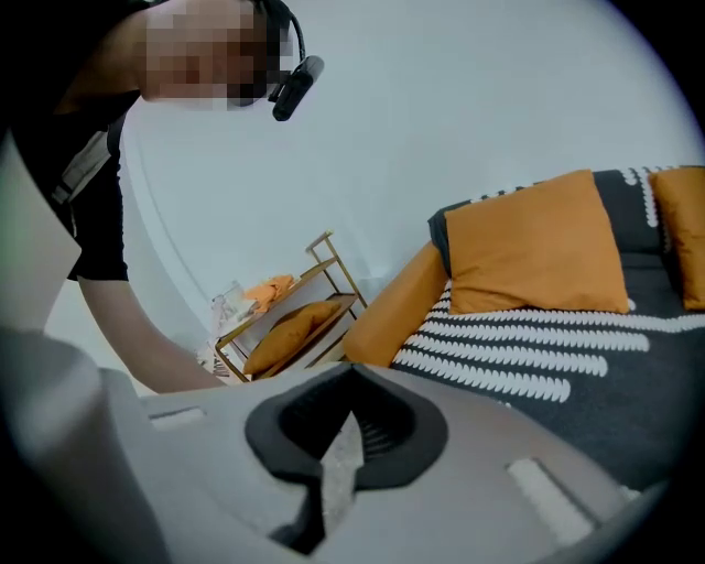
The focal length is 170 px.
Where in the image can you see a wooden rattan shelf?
(286,320)

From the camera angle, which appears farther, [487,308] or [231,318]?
[231,318]

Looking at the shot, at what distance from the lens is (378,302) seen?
1.683 ft

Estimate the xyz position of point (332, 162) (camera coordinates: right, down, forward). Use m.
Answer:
(-0.125, -0.710, 0.875)

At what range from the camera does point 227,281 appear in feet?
2.527

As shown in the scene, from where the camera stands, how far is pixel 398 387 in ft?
0.238

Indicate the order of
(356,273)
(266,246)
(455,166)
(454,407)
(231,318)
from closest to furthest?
(454,407), (455,166), (231,318), (266,246), (356,273)

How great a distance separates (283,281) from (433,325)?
0.638 m

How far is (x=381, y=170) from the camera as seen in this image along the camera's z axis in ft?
2.406

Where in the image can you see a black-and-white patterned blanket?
(550, 343)

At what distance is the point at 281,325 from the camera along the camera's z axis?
0.646 metres

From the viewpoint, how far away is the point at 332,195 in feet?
3.376

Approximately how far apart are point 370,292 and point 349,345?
2.688 ft

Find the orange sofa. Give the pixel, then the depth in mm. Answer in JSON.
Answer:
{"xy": [397, 314], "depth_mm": 478}

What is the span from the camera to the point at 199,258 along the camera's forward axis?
68.7cm

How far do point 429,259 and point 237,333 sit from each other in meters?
0.791

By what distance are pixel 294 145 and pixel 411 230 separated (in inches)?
39.42

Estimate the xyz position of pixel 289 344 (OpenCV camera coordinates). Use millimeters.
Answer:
(-247, 248, 598)

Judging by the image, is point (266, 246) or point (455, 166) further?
point (266, 246)

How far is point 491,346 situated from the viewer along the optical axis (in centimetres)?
32.2
